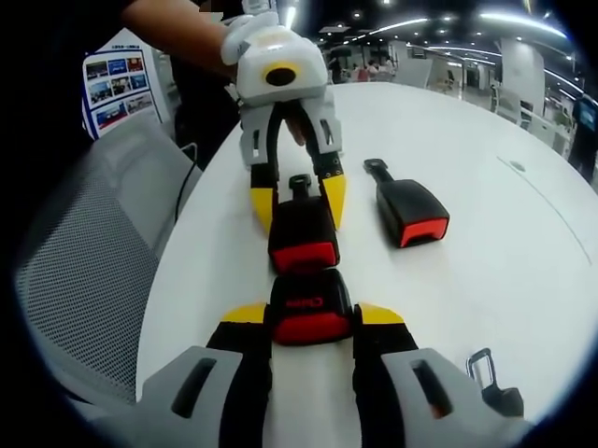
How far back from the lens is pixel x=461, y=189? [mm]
186 mm
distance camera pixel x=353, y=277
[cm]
14.3 cm
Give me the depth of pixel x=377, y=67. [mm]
3200 mm
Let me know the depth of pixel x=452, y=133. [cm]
32.0 cm
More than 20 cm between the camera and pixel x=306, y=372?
no
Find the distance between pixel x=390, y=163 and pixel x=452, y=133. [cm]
25.6 cm
